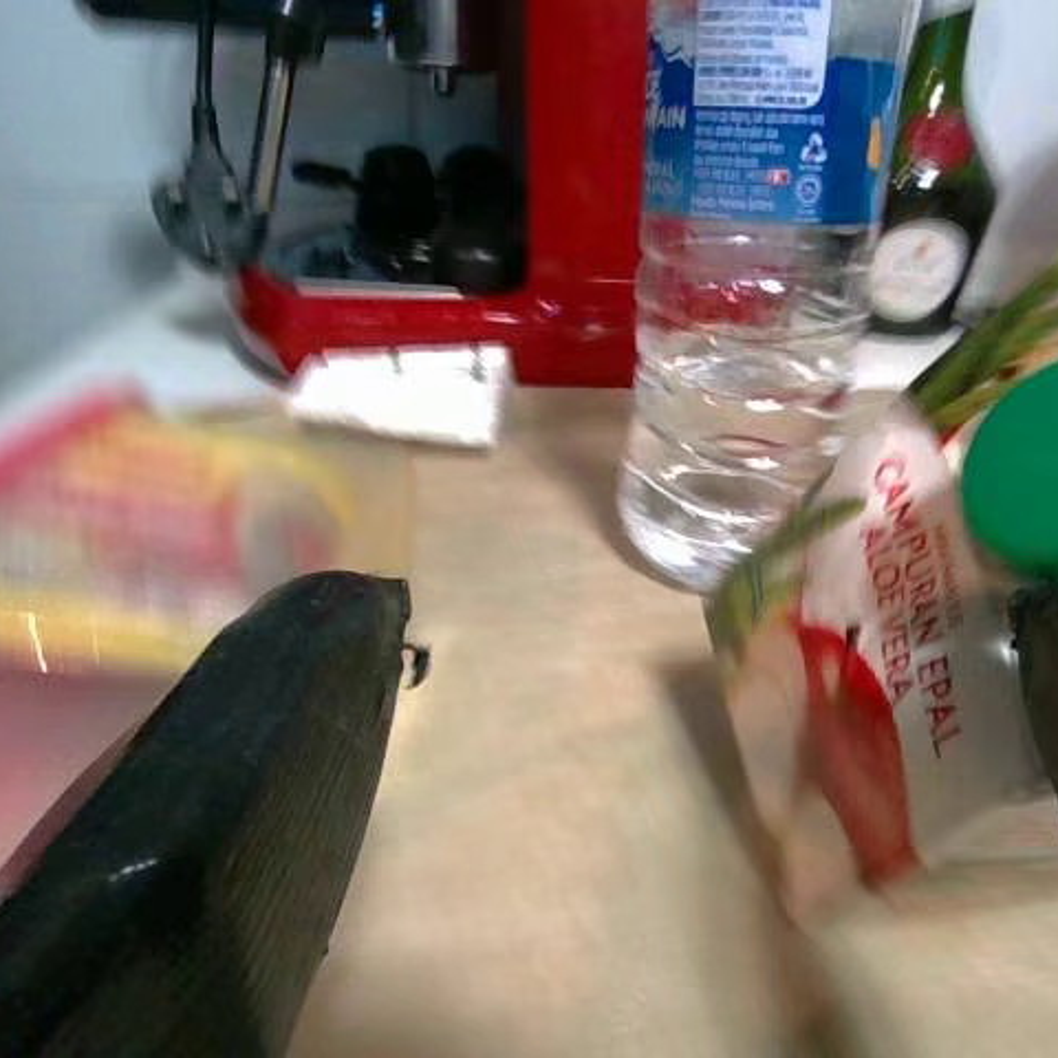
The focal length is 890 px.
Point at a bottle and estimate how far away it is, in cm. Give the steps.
Location: (942, 188)
Edges: (914, 334), (965, 63)
Span in the image = √((965 - 914)² + (334 - 63)²) = 276 px
True span ≈ 15.2 cm
Distance from the camera = focal length · true span / span in the image = 890 · 15.2 / 276 = 49.0 cm
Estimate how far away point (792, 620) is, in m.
0.151
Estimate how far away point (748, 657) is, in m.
0.162
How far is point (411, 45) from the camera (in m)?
0.404
